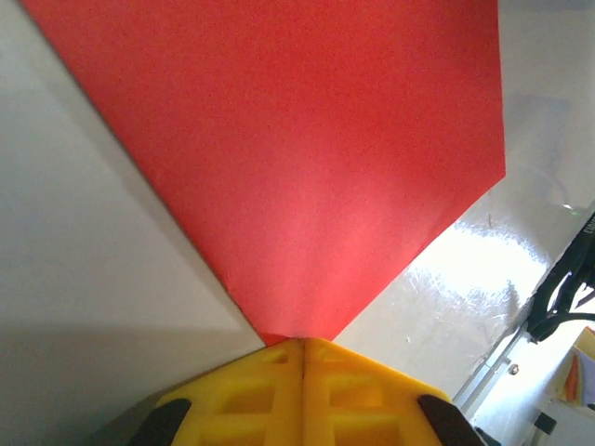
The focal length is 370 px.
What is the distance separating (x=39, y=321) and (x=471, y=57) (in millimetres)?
112

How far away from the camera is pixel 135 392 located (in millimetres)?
66

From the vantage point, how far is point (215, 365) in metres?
0.077

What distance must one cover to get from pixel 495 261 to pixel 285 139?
0.493ft

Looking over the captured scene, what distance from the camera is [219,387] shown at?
0.068 metres

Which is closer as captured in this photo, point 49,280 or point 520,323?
point 49,280

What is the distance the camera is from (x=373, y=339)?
0.396 feet

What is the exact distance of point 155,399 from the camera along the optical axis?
0.069 m

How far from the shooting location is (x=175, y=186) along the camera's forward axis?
0.187 feet

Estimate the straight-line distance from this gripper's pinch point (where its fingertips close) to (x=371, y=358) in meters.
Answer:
0.040

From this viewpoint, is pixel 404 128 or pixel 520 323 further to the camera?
pixel 520 323

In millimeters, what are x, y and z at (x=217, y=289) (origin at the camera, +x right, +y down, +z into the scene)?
(-15, 13, 70)

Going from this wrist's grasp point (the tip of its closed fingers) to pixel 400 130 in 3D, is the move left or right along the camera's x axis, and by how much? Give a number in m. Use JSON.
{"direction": "right", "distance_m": 0.023}

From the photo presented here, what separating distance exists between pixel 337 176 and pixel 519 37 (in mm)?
82

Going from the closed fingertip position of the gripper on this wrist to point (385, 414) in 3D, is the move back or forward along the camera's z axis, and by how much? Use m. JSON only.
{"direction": "back", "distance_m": 0.034}

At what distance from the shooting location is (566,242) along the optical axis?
272 millimetres

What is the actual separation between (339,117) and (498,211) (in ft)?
0.367

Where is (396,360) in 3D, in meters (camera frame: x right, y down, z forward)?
(0.038, 0.053, 0.140)

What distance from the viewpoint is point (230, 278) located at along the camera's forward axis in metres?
0.071

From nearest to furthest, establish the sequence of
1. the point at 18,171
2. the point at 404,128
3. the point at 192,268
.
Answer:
1. the point at 18,171
2. the point at 192,268
3. the point at 404,128

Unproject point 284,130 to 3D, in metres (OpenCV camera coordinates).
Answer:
(-0.002, -0.017, 0.067)

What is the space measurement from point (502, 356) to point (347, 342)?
0.711ft

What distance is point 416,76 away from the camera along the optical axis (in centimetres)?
8.6

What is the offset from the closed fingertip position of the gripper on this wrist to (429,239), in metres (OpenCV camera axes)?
(0.042, -0.029, 0.027)

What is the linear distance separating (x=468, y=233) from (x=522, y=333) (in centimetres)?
19.7

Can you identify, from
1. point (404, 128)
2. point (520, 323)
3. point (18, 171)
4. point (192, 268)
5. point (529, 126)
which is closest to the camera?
point (18, 171)

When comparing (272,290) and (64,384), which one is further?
(272,290)
